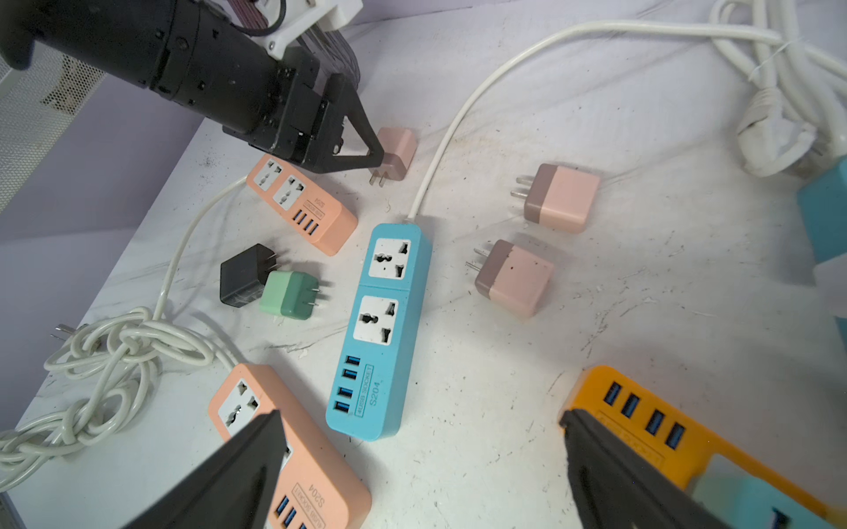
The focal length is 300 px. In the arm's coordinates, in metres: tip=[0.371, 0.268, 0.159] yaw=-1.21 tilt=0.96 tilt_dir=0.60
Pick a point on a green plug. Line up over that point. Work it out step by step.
Green plug: pixel (290, 296)
Going straight down, the gripper lands at: (483, 421)
Gap right in the image ≈ -0.168 m
Gap up in the image ≈ 0.098 m
Image right, in the arm's axes = (cos(yaw), sin(yaw)) = (cos(-1.21), sin(-1.21)) = (0.353, -0.936)
Image up, in the arm's axes = (-sin(yaw), cos(yaw)) = (0.936, 0.353)
Move = gap right · image right + gap up · image up = -0.168 · (0.353, -0.936) + 0.098 · (0.936, 0.353) = (0.032, 0.192) m
Goal = tip + move = (0.371, 0.268) + (0.032, 0.192) = (0.403, 0.460) m
Distance to move = √(0.032² + 0.192²) = 0.195 m
Lined up before the move (within 0.02 m)? 0.195 ≥ 0.02, so no
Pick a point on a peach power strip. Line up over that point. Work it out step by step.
Peach power strip: pixel (302, 206)
Going straight down, the gripper lands at: (483, 421)
Gap right in the image ≈ -0.167 m
Gap up in the image ≈ 0.188 m
Image right, in the arm's axes = (cos(yaw), sin(yaw)) = (cos(-1.21), sin(-1.21)) = (0.353, -0.936)
Image up, in the arm's axes = (-sin(yaw), cos(yaw)) = (0.936, 0.353)
Move = gap right · image right + gap up · image up = -0.167 · (0.353, -0.936) + 0.188 · (0.936, 0.353) = (0.117, 0.223) m
Goal = tip + move = (0.371, 0.268) + (0.117, 0.223) = (0.488, 0.491) m
Distance to move = √(0.117² + 0.223²) = 0.252 m
Lined up before the move (within 0.02 m)? 0.252 ≥ 0.02, so no
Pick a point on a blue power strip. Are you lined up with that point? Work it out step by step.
Blue power strip: pixel (384, 330)
Going straight down, the gripper lands at: (483, 421)
Gap right in the image ≈ -0.067 m
Gap up in the image ≈ 0.060 m
Image right, in the arm's axes = (cos(yaw), sin(yaw)) = (cos(-1.21), sin(-1.21)) = (0.353, -0.936)
Image up, in the arm's axes = (-sin(yaw), cos(yaw)) = (0.936, 0.353)
Move = gap right · image right + gap up · image up = -0.067 · (0.353, -0.936) + 0.060 · (0.936, 0.353) = (0.033, 0.084) m
Goal = tip + move = (0.371, 0.268) + (0.033, 0.084) = (0.404, 0.352) m
Distance to move = √(0.033² + 0.084²) = 0.090 m
Lined up (within 0.02 m)? 0.090 ≥ 0.02, so no
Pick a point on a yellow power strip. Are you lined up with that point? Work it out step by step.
Yellow power strip: pixel (642, 422)
Going straight down, the gripper lands at: (483, 421)
Gap right in the image ≈ 0.090 m
Gap up in the image ≈ 0.001 m
Image right, in the arm's axes = (cos(yaw), sin(yaw)) = (cos(-1.21), sin(-1.21)) = (0.353, -0.936)
Image up, in the arm's axes = (-sin(yaw), cos(yaw)) = (0.936, 0.353)
Move = gap right · image right + gap up · image up = 0.090 · (0.353, -0.936) + 0.001 · (0.936, 0.353) = (0.033, -0.084) m
Goal = tip + move = (0.371, 0.268) + (0.033, -0.084) = (0.404, 0.184) m
Distance to move = √(0.033² + (-0.084)²) = 0.090 m
Lined up (within 0.02 m)? 0.090 ≥ 0.02, so no
